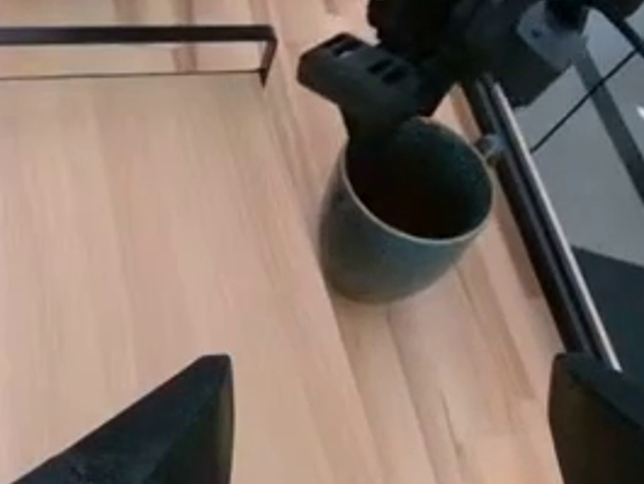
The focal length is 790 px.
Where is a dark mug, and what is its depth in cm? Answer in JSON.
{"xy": [411, 190], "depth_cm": 53.6}
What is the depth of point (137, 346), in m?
0.343
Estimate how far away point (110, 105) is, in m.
0.406
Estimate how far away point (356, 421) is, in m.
0.353
